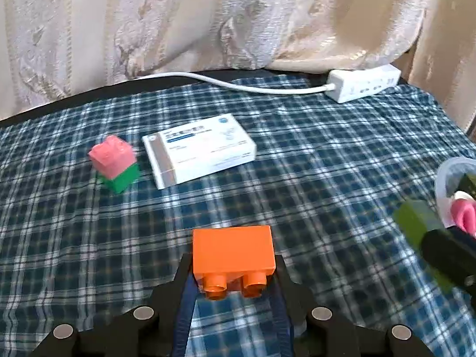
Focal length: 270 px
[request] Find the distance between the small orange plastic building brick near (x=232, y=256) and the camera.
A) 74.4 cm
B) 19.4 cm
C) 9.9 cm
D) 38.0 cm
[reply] C
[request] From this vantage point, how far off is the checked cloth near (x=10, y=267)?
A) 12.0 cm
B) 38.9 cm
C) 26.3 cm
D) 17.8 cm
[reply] D
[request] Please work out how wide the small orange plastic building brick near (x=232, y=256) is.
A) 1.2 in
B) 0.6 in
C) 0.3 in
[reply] A
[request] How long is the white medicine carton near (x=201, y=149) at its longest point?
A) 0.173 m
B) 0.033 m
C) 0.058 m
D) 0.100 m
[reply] D
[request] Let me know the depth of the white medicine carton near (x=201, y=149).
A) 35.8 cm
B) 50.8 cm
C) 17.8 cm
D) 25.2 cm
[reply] D
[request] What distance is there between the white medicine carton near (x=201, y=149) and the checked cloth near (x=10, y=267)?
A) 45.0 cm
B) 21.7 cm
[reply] B
